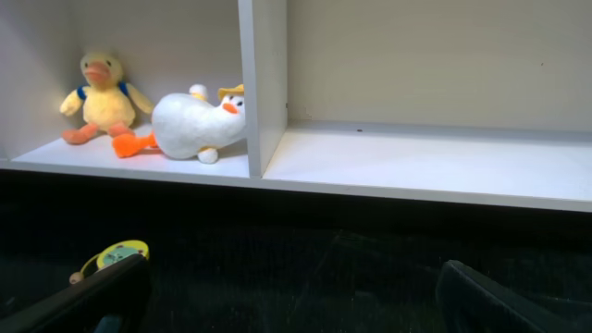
Query: Which is nearest the camera out of the point at (448, 91) and the point at (32, 245)? Use a full sentence.
Result: Between the point at (448, 91) and the point at (32, 245), the one closer to the camera is the point at (32, 245).
Query: In terms of distance to the camera, which is greater: the point at (331, 212) or the shelf at (406, 166)? Use a full sentence.
Result: From the camera's viewpoint, the farther of the point at (331, 212) and the shelf at (406, 166) is the point at (331, 212).
Query: How far away from the viewer does the point at (575, 224) sit? Use a full sentence.
Result: Relative to the camera, the point at (575, 224) sits at a depth of 0.384 meters.
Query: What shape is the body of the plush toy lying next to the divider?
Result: Rounded, like an egg
Query: distance camera the point at (304, 26)
Use a full sentence.
Result: The camera is separated from the point at (304, 26) by 0.429 meters.
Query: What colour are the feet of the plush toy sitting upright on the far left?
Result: Orange
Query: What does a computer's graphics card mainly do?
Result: It mainly processes and renders the images shown on the screen.
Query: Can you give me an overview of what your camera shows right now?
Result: I see a pale shelf unit split by an upright divider, with two plush birds sitting in the left section and the right section looking empty. Below it is a dark area with a small yellow and green object at the left. The dark tips of my gripper show at the bottom corners.
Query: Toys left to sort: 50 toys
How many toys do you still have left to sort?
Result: I have 50 toys left to sort.
